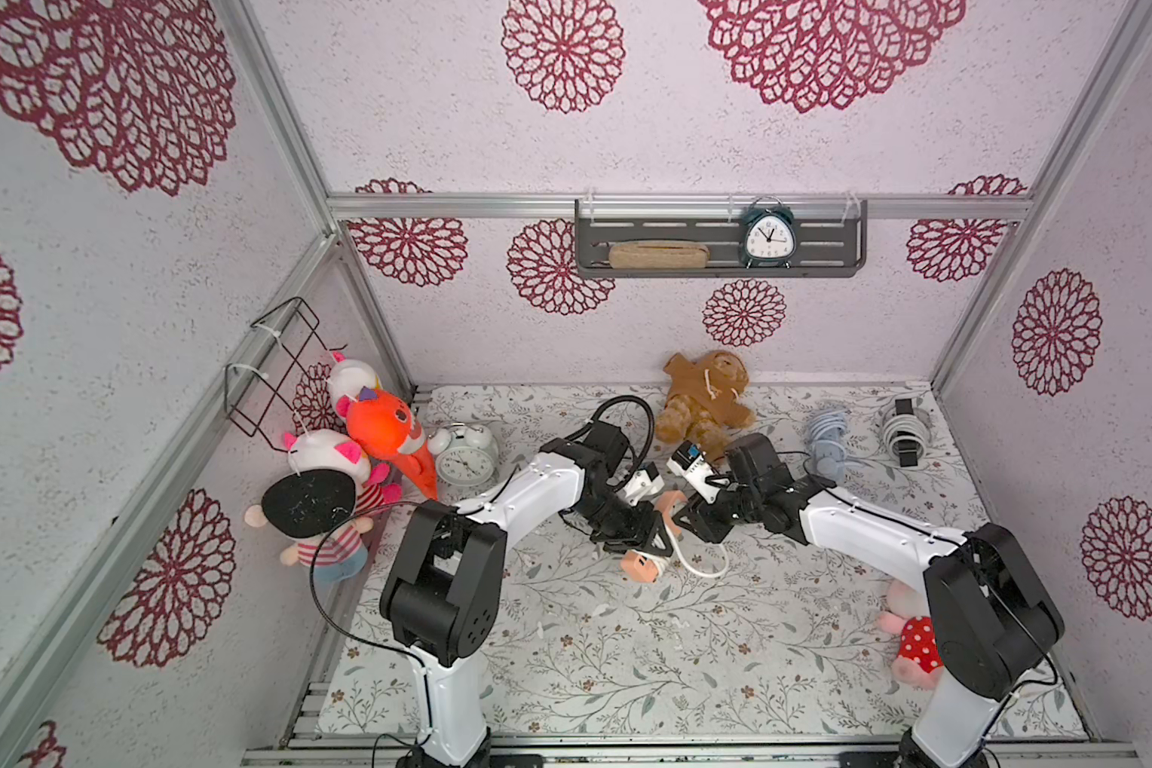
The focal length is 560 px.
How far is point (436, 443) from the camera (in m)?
0.985
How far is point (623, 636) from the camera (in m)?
0.889
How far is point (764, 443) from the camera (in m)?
0.725
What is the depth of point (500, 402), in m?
1.216
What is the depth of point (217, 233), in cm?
72.9
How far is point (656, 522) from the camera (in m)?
0.832
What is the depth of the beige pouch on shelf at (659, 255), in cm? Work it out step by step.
Real span ≈ 16.4 cm
Edges: (608, 255), (710, 255)
Span in pixels = 710 − 608 = 102 px
Depth = focal length × real span ÷ span in pixels = 560 × 16.4 ÷ 102 = 90.0 cm
